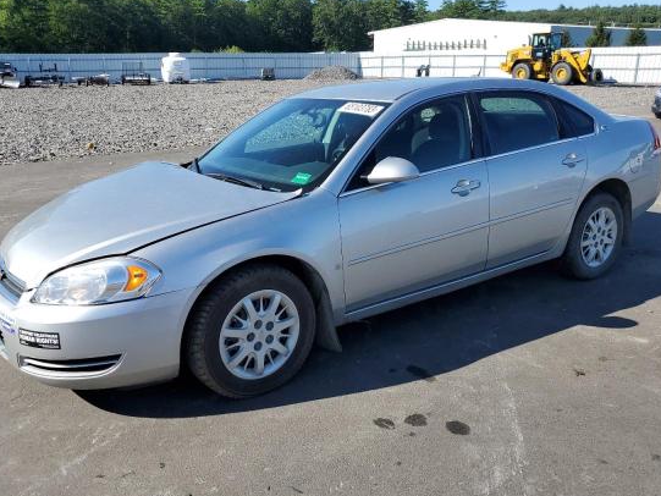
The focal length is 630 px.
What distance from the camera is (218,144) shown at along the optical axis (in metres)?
4.60

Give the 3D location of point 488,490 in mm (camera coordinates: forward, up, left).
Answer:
(2638, -1013, -658)

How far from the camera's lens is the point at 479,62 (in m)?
45.4

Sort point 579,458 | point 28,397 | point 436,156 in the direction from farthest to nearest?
1. point 436,156
2. point 28,397
3. point 579,458

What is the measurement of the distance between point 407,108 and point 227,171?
1.21m

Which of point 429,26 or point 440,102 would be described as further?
point 429,26

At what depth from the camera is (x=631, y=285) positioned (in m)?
5.00

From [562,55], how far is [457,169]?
108 ft

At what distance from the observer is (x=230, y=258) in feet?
10.2

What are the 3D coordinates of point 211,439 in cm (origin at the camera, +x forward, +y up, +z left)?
(300, -91, 57)

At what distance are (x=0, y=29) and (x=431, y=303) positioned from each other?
82.1 m

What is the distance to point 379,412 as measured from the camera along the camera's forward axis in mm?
3229

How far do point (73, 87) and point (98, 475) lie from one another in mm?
38708

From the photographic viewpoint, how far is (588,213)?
15.8 ft

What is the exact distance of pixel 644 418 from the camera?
3.17 meters

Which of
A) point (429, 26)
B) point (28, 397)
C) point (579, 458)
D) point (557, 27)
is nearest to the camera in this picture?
point (579, 458)

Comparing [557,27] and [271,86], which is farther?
[557,27]

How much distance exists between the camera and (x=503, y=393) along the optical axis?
340cm

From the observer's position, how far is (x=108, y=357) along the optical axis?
294cm

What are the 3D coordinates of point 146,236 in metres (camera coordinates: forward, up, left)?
(3.10, 0.06, 0.92)

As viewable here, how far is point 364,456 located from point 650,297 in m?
3.00

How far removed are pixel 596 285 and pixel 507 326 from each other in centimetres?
119
